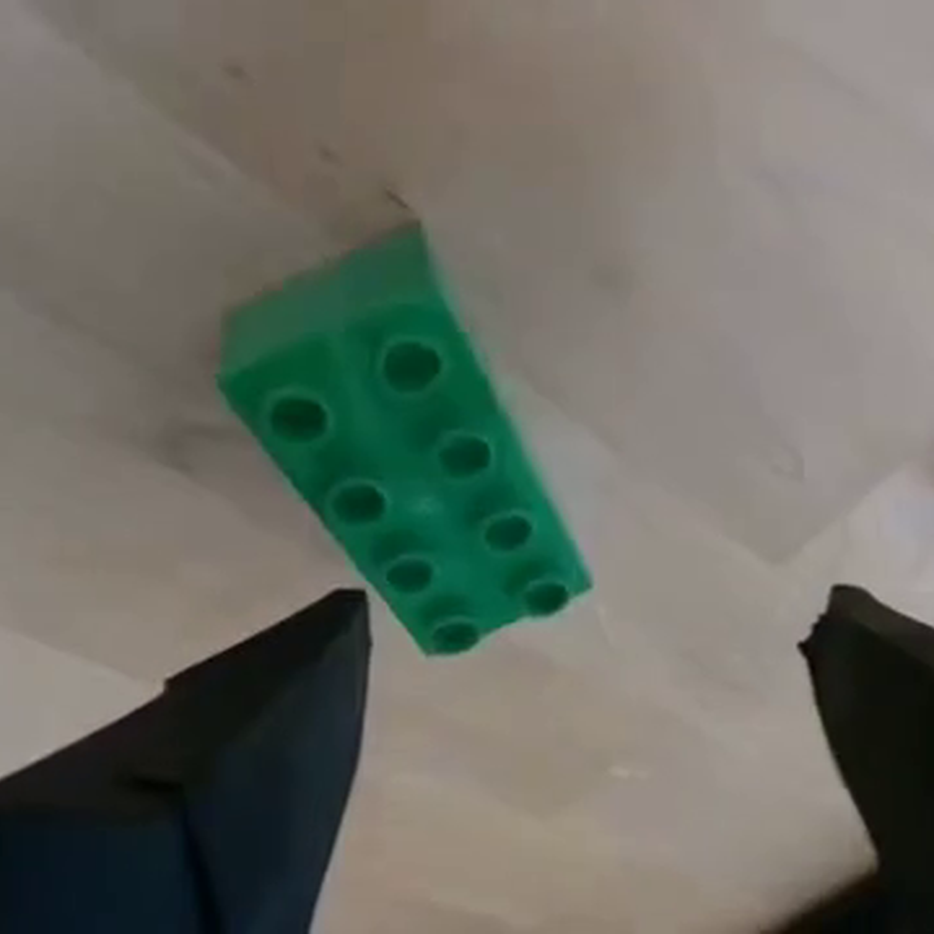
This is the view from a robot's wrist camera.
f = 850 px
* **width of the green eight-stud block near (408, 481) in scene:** 2.7 cm.
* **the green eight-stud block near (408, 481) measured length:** 5.8 cm.
